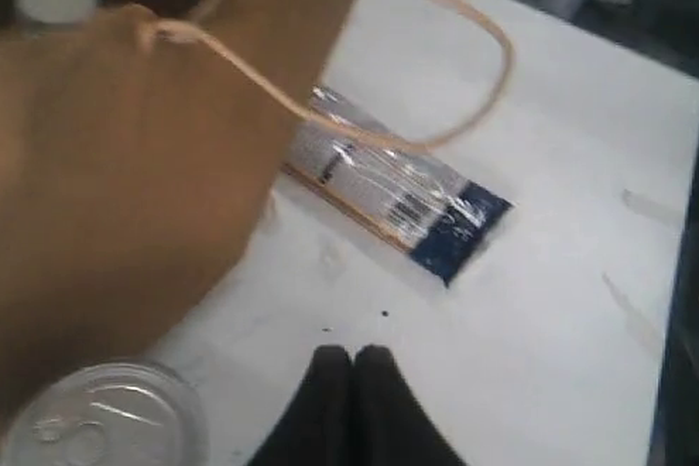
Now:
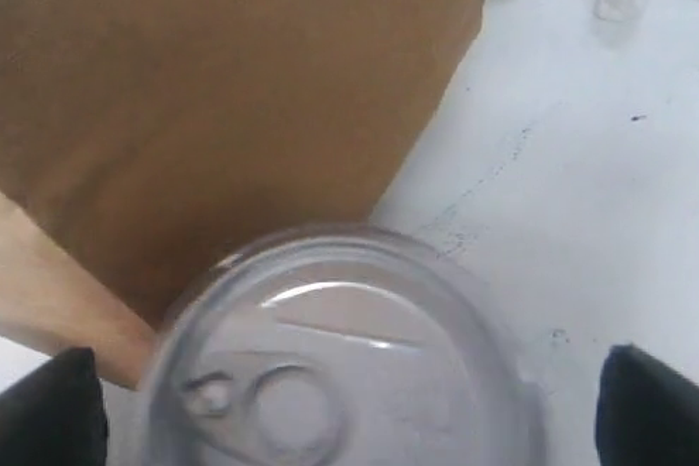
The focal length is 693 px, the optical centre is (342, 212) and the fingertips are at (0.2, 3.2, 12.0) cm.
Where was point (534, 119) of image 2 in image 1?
[268, 313]
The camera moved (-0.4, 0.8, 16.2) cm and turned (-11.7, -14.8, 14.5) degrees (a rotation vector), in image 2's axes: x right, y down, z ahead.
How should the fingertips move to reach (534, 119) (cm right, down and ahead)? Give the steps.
Match in image 1: (268, 313)
Lens distortion: small
Without the rotation = (268, 313) rotated by (11.7, 14.8, -14.5) degrees = (456, 164)
Shift in x = 456 - 534 = -78 px
Pixels from centre = 456 - 342 = 114 px
Depth = (focal length * move right - pixels from centre * move ahead) / shift = (693 * (-0.4) - 114 * 16.2) / (-78) = (-277.2 - 1846.8) / (-78) = -2124 / (-78) = 27.2 cm
Right of the camera = (x - centre x) * depth / focal length = (534 - 342) * 27.2 / 693 = 7.5 cm
Down from the camera = (y - centre y) * depth / focal length = (119 - 212) * 27.2 / 693 = -3.7 cm
From the fingertips = (right, down, depth) - fingertips = (7.5, -3.7, 27.2) - (0.2, 3.2, 12.0) = (7.3, -6.9, 15.2) cm
Between the fingers? no
